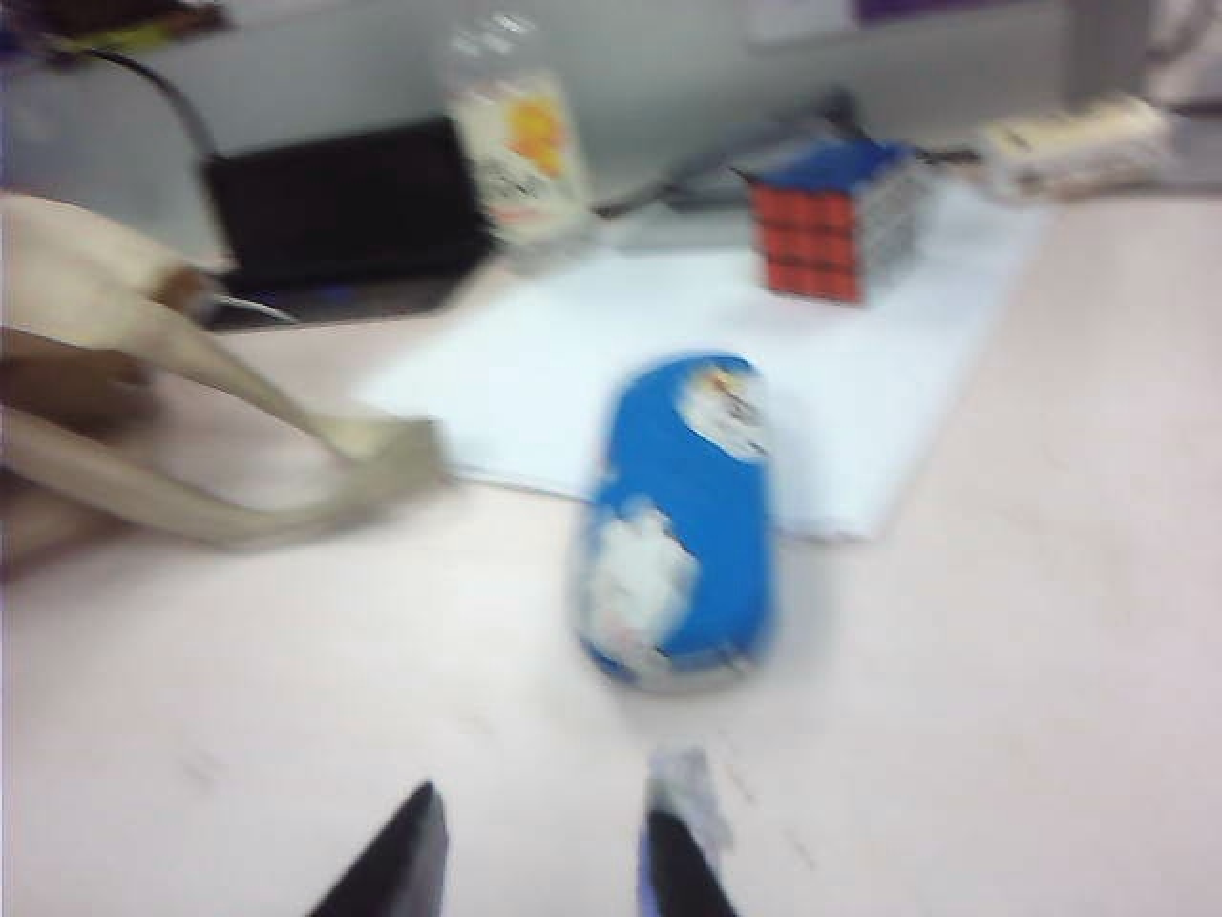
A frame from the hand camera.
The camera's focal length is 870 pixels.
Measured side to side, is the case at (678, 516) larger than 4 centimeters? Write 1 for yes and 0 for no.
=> 1
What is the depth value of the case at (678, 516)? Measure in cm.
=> Somewhere near 27.2 centimeters.
